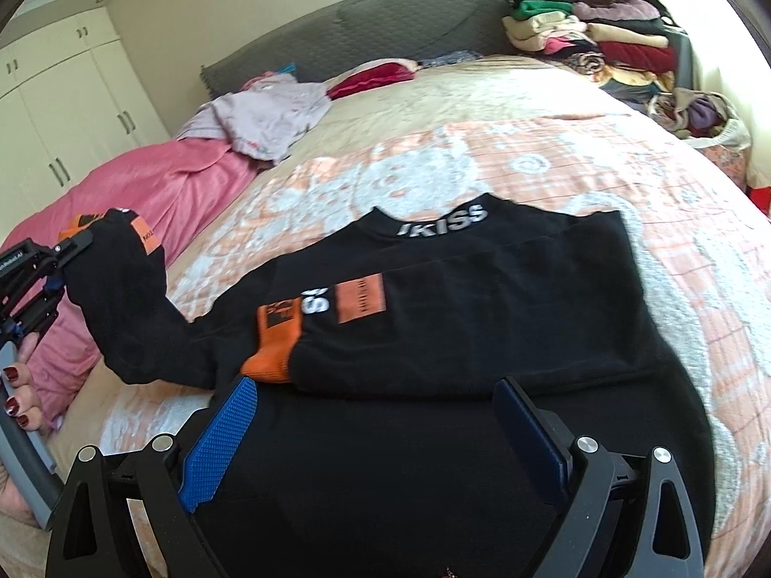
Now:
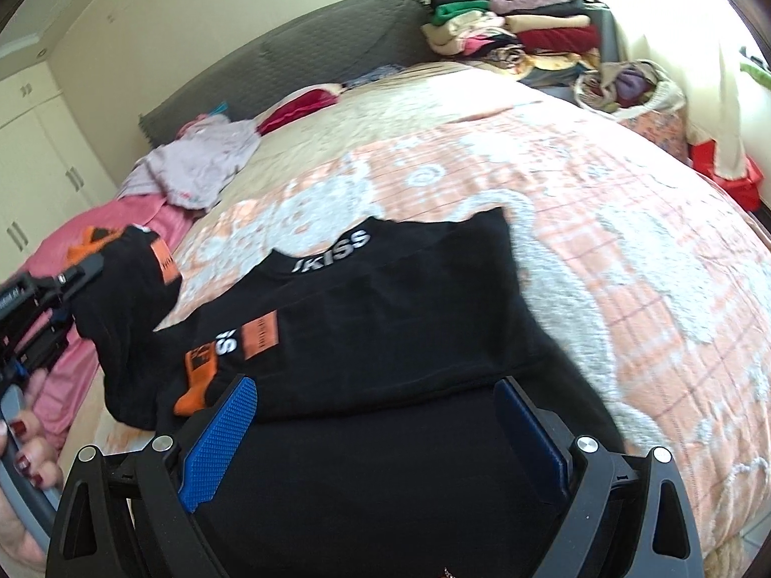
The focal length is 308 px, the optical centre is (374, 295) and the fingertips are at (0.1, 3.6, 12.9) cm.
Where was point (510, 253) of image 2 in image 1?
[632, 257]
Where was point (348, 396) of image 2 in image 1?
[476, 379]
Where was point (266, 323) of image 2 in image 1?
[368, 285]
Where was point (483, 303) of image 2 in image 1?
[612, 302]
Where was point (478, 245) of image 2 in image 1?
[602, 243]
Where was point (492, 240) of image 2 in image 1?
[617, 241]
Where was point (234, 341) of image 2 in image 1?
[325, 301]
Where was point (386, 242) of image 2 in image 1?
[505, 222]
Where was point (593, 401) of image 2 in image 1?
[699, 410]
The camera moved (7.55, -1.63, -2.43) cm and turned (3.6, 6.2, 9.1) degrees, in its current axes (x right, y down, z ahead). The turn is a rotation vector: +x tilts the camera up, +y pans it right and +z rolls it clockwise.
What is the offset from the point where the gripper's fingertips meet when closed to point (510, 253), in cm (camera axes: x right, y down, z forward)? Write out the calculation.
Match in image 1: (632, 257)
Lens distortion: too large to triangulate
Depth ~ 23.7 cm
Right of the camera ~ 11.3 cm
Down from the camera ~ -3.6 cm
From the fingertips = (right, down, depth) - fingertips = (11.3, -3.6, 23.7) - (0.1, 3.6, 12.9) = (11.2, -7.2, 10.8) cm
Is that point where the fingertips would close? no
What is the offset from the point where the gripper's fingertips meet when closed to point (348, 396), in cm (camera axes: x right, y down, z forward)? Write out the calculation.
Match in image 1: (476, 379)
Lens distortion: too large to triangulate
Depth ~ 21.6 cm
Right of the camera ~ -2.0 cm
Down from the camera ~ 7.4 cm
From the fingertips = (right, down, depth) - fingertips = (-2.0, 7.4, 21.6) - (0.1, 3.6, 12.9) = (-2.1, 3.8, 8.7) cm
Is that point where the fingertips would close? no
